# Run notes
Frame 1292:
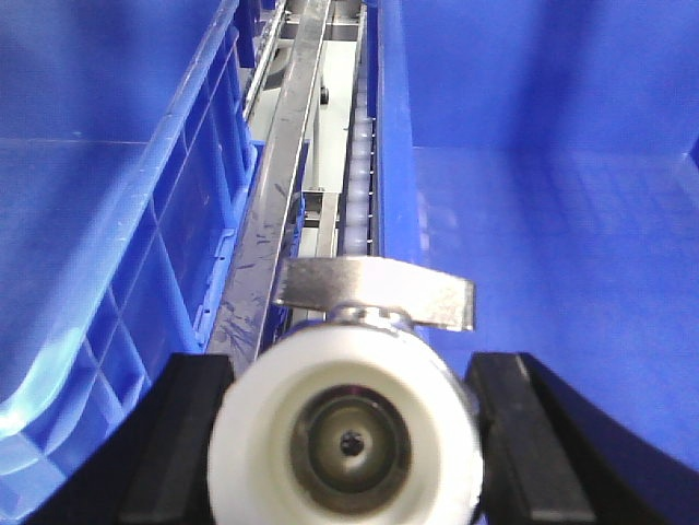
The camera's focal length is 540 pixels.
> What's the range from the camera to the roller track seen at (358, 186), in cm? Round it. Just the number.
48
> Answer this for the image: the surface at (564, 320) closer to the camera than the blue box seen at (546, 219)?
yes
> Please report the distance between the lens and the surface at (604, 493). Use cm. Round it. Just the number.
7
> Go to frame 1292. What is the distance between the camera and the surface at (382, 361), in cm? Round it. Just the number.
9
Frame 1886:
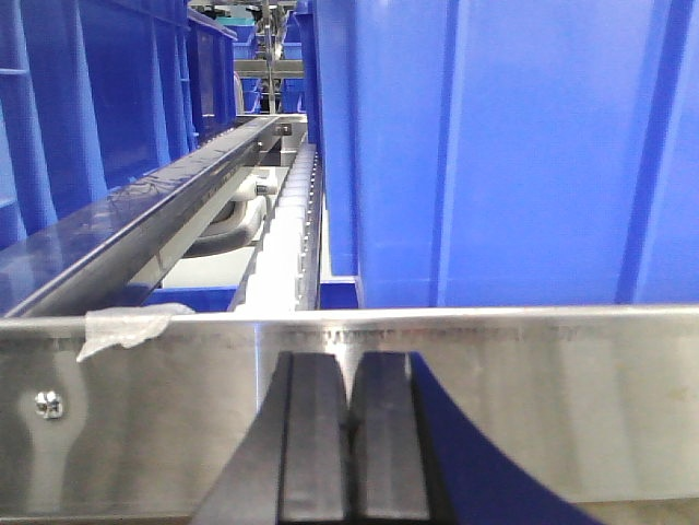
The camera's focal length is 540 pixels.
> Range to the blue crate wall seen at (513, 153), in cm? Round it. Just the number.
19
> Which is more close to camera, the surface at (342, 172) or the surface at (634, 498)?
surface at (634, 498)
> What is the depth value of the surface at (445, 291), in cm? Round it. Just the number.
21
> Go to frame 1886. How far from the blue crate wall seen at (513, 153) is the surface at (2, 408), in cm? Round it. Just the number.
19
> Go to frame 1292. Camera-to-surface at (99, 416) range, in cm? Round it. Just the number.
24
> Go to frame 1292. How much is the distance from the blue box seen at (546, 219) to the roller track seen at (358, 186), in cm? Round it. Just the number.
18
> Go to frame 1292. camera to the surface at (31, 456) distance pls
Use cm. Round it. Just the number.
21
